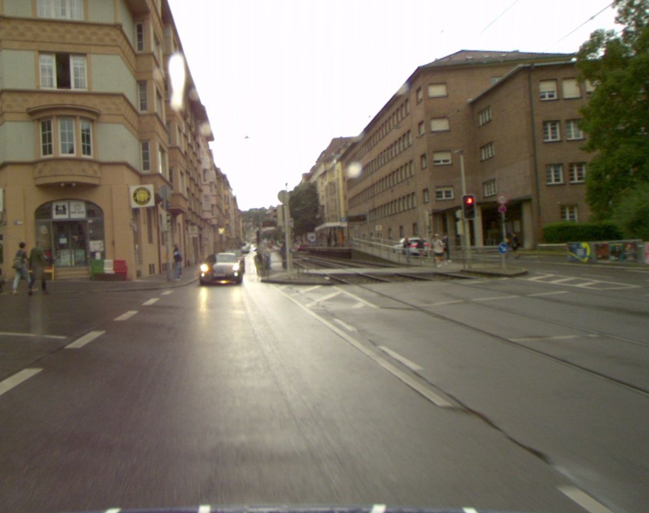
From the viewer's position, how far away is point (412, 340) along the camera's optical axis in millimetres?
8907

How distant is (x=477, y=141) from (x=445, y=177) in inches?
182

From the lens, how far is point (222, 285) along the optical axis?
21.1 metres

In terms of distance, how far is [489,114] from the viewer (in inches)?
2049

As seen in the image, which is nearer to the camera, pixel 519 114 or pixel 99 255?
pixel 99 255

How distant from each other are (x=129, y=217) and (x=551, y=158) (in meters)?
35.1

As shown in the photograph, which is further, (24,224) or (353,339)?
(24,224)

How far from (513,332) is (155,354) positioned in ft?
19.4

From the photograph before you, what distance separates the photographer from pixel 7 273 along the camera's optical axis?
771 inches

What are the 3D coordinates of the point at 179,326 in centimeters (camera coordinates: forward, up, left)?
(1034, -146, 308)

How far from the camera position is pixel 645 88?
103ft

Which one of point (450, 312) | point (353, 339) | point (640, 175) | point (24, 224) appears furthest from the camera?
point (640, 175)

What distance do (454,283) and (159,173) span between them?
15.4 m

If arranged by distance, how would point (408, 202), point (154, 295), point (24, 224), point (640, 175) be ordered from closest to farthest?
1. point (154, 295)
2. point (24, 224)
3. point (640, 175)
4. point (408, 202)

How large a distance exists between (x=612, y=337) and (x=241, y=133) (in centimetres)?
3704

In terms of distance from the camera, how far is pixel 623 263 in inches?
999

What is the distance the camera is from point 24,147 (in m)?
19.8

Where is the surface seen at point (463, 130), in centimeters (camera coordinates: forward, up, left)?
(5370, 1212, -1228)

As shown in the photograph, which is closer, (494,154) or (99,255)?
(99,255)

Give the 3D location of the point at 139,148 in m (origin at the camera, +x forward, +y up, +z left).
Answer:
(25.07, 5.53, 9.66)

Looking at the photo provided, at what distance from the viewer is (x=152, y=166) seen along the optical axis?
2562 centimetres

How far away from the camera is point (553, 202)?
45.3 metres

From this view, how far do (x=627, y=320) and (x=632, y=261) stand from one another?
57.6 ft
